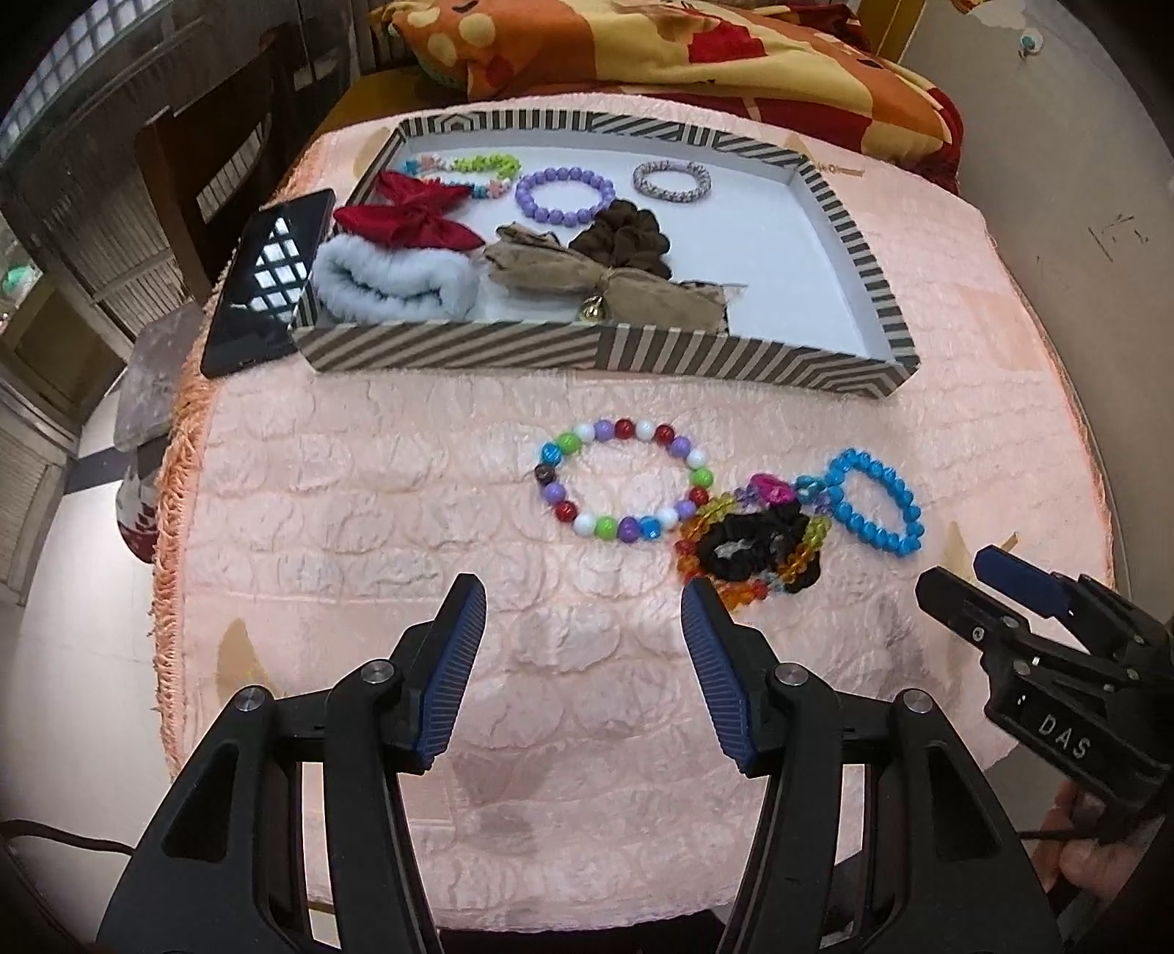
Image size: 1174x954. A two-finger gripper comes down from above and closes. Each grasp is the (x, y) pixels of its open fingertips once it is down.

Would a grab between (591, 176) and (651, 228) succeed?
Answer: No

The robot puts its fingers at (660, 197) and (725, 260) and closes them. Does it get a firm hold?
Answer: No

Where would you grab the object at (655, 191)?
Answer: [[621, 168], [723, 197]]

